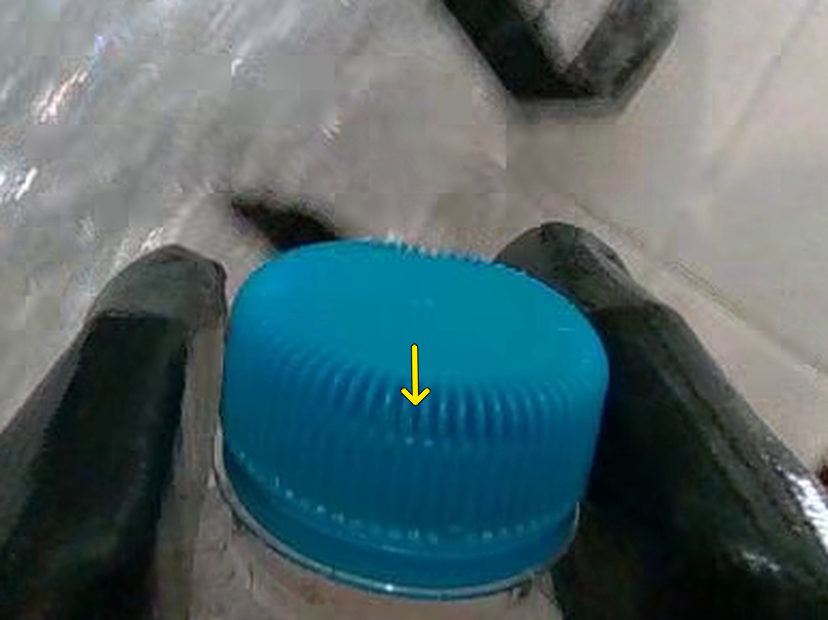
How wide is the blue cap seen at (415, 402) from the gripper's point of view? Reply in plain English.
roughly 1.2 in
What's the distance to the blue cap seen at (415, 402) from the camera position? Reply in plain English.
It's about 2.4 in away.
